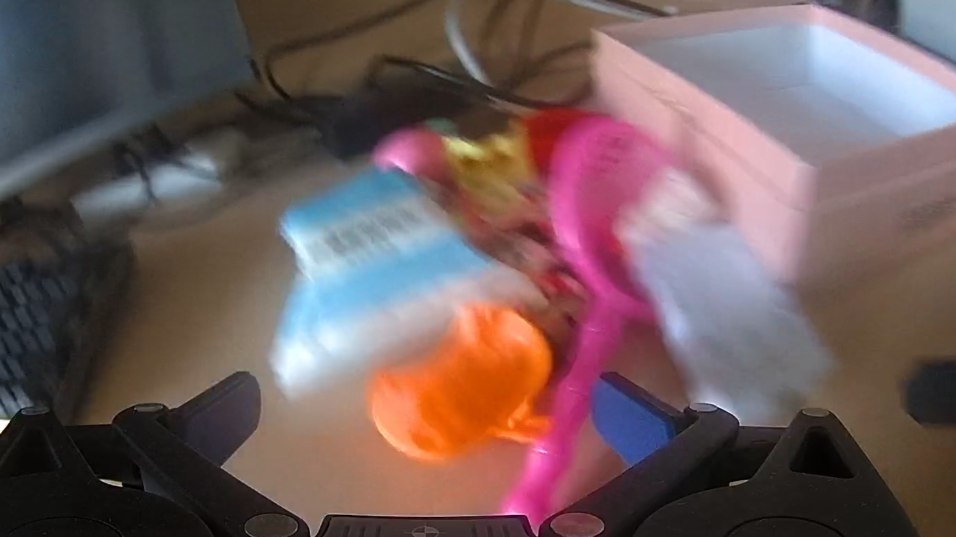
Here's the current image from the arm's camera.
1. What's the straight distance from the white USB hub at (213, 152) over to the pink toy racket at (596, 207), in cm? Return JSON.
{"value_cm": 30.7}
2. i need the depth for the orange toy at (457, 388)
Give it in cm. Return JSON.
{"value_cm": 16.1}
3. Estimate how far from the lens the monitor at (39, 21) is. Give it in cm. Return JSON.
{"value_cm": 25.2}
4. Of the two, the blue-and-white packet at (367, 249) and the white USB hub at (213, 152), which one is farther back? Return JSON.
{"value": "white USB hub"}
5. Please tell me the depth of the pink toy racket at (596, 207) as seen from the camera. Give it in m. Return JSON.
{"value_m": 0.201}
